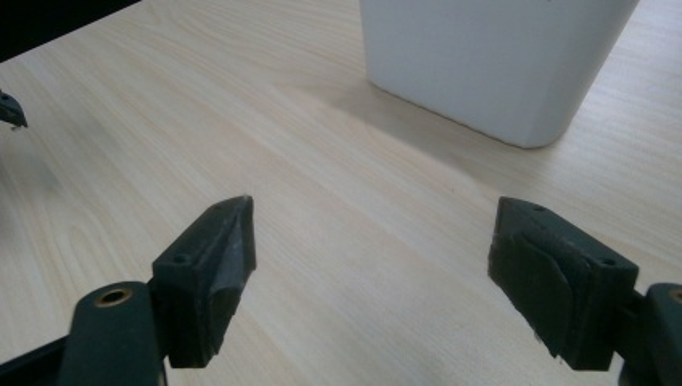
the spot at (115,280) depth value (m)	0.193
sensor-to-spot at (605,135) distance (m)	0.217
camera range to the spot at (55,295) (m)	0.191
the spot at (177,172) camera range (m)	0.238
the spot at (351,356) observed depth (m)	0.157
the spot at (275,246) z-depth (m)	0.195
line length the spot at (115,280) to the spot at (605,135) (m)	0.304
